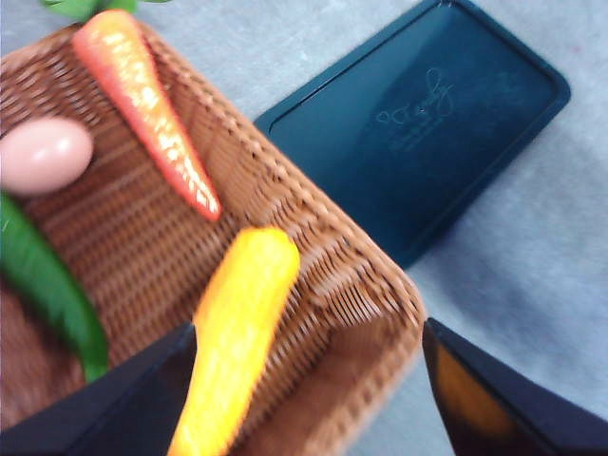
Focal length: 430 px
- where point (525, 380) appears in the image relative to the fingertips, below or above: Below.
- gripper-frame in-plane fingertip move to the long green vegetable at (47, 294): Left: 5.8 in, down: 1.9 in.
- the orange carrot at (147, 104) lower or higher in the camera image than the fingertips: Higher.
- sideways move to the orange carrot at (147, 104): Left: 4.1 in.
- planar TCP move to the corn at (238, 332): Left: 1.6 in, down: 2.4 in.
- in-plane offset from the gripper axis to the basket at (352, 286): Right: 1.0 in, down: 2.2 in.
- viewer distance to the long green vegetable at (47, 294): 9.6 in.
